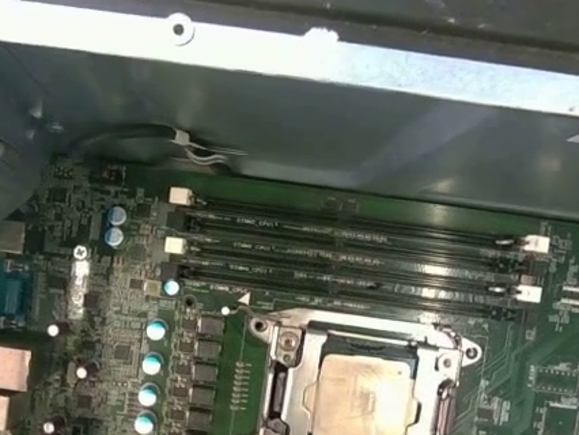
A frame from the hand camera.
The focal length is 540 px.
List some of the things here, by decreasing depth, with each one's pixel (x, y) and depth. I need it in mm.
1. black RAM slot: [208, 229]; 233 mm
2. blue capacitor: [148, 393]; 230 mm
3. blue capacitor: [152, 363]; 230 mm
4. blue capacitor: [156, 329]; 229 mm
5. blue capacitor: [171, 287]; 229 mm
6. blue capacitor: [113, 237]; 228 mm
7. blue capacitor: [117, 216]; 228 mm

